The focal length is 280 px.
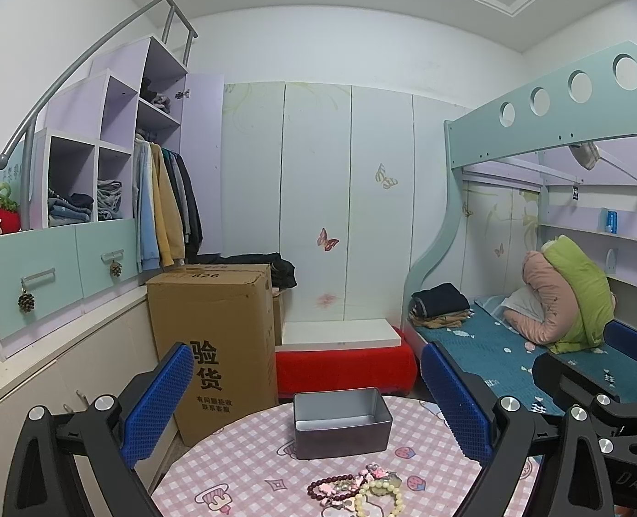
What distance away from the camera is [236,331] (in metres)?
0.947

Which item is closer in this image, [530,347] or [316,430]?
[316,430]

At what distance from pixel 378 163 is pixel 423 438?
1.510 m

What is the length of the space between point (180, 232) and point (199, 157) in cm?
53.3

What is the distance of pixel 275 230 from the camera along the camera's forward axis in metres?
1.632

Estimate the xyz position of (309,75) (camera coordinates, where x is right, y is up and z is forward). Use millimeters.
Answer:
(-45, 1130, 1491)

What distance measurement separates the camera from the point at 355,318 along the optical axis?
1755 millimetres

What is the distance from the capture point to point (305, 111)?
1527mm

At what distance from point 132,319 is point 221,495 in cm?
78.1

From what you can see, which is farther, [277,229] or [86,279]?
[277,229]

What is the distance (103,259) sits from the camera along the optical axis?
30.99 inches

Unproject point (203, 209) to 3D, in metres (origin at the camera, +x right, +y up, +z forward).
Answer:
(-0.648, 0.284, 1.503)

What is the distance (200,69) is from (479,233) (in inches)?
83.95

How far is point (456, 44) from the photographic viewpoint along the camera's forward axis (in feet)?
4.868

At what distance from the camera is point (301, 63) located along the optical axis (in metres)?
1.473

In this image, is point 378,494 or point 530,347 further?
point 530,347

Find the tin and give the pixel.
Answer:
(341, 423)

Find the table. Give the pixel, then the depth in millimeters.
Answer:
(262, 471), 321 millimeters

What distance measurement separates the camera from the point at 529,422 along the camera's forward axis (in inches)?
2.08
